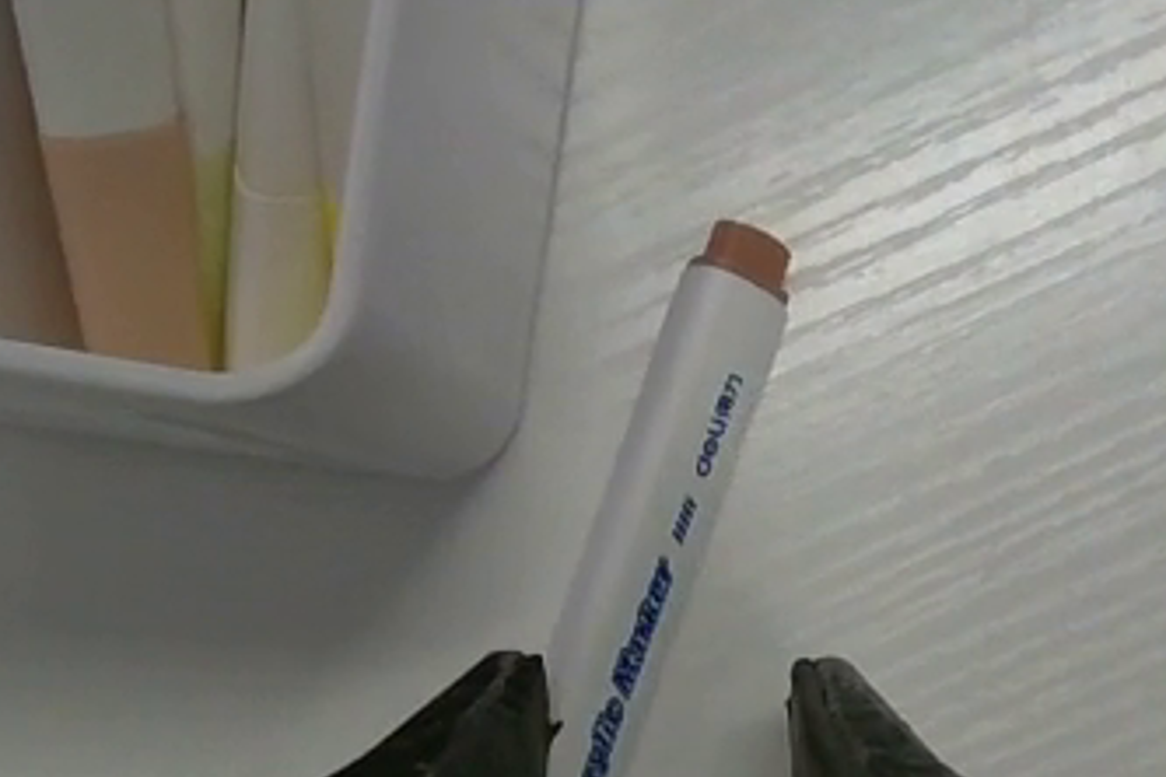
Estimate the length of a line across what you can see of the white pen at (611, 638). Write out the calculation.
Actual size ≈ 1.3 cm
Endpoints: (561, 621), (663, 657)
Apparent size = √((663 - 561)² + (657 - 621)²) = 108 px
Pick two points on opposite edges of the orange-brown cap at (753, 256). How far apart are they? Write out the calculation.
Actual size ≈ 1.0 cm
Endpoints: (710, 238), (791, 272)
Apparent size = √((791 - 710)² + (272 - 238)²) = 88 px
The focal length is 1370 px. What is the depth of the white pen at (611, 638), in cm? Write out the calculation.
Depth = focal length · actual size / apparent size = 1370 · 1.3 / 108 = 16.5 cm
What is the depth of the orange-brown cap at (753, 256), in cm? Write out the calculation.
Depth = focal length · actual size / apparent size = 1370 · 1.0 / 88 = 15.6 cm
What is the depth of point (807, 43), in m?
0.166
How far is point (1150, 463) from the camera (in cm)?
16.1
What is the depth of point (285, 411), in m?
0.101
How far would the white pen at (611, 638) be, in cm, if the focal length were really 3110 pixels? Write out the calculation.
Depth = focal length · actual size / apparent size = 3110 · 1.3 / 108 = 37.4 cm
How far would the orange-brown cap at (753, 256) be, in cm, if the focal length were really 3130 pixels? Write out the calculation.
Depth = focal length · actual size / apparent size = 3130 · 1.0 / 88 = 35.6 cm
